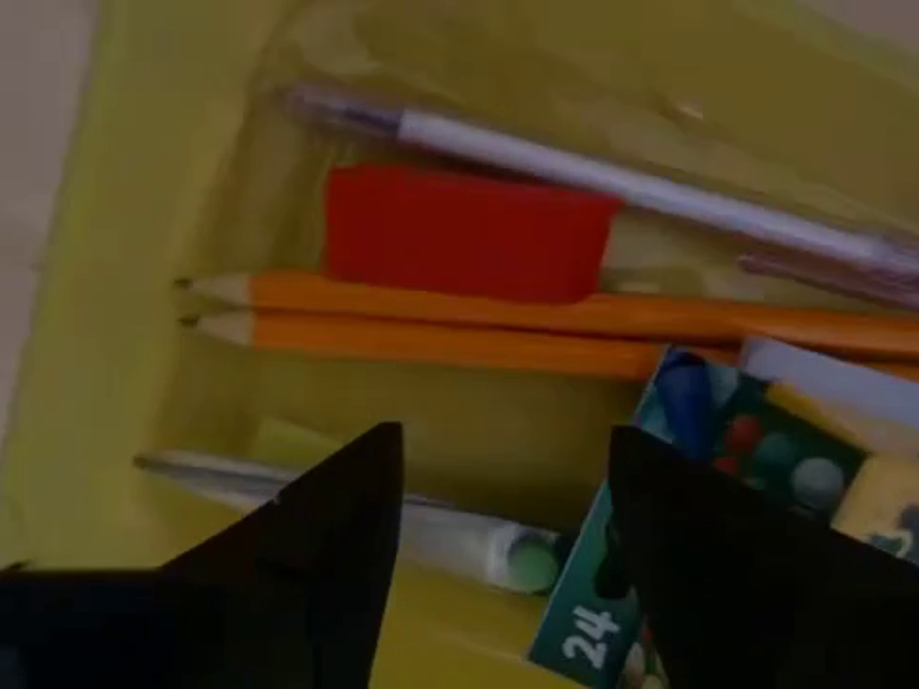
Which way, right or left in the image, would the pale pen seen at 650,192 be shoved if the red block seen at 468,234 were pushed straight into it?
Answer: right
After spinning the image a half circle, would the pale pen seen at 650,192 lie left or right of centre?
Answer: left
